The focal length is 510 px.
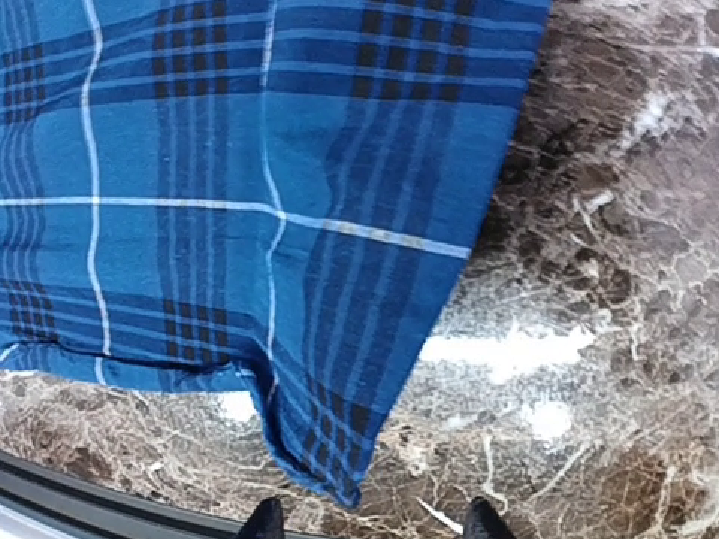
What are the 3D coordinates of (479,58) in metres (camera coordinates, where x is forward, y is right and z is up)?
(0.144, 0.036, 0.064)

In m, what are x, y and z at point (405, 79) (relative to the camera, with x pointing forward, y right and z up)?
(0.147, 0.014, 0.057)

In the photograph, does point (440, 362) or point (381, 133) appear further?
point (440, 362)

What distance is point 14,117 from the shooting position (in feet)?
0.702

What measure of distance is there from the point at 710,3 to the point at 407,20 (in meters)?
0.119

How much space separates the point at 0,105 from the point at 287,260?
189mm

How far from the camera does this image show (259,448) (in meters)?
0.228

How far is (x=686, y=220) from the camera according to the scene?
16.4cm

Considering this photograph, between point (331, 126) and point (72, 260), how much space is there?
14.9cm

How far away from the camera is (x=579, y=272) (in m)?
0.178

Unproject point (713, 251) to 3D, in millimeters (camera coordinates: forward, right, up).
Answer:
(163, 135, 6)

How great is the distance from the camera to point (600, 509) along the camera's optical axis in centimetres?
19.7

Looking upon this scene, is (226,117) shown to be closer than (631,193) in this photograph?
No

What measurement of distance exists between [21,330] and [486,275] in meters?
0.243

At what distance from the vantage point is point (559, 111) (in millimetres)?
166

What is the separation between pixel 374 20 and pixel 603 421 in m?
0.175

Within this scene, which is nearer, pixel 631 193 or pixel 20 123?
pixel 631 193

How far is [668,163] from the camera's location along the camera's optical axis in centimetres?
16.1

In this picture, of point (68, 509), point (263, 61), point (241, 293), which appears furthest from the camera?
point (68, 509)

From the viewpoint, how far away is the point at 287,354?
0.613 ft

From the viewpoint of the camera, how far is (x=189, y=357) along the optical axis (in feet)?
0.718

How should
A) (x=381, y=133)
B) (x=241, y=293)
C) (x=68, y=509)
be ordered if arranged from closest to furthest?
1. (x=381, y=133)
2. (x=241, y=293)
3. (x=68, y=509)

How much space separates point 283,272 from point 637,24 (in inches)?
6.22
